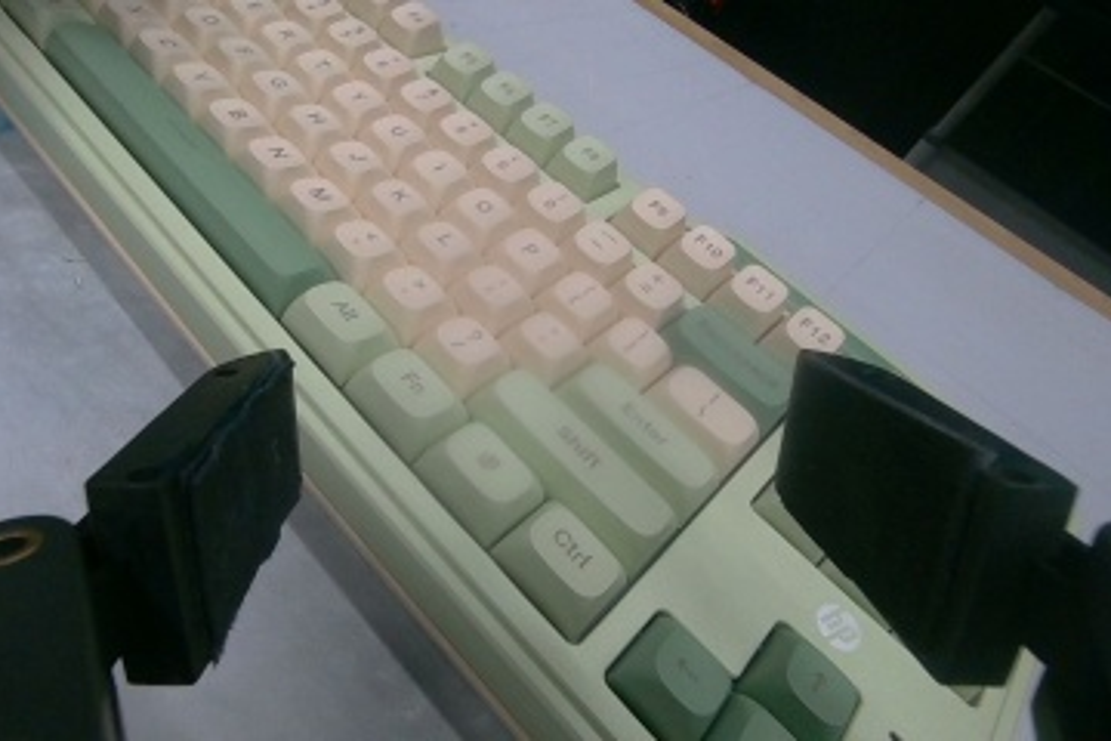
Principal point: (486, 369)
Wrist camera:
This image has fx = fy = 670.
Estimate the camera-relative 3D coordinates of the green space bar. Units: inches. Axes: x right, y down, z forward.

(-2.6, -1.7, 6.4)

Along the camera axes (x right, y down, z forward), how far is the Ctrl key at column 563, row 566 from the camera in each direction? Give signed values in inches.

(0.6, 1.5, 5.0)

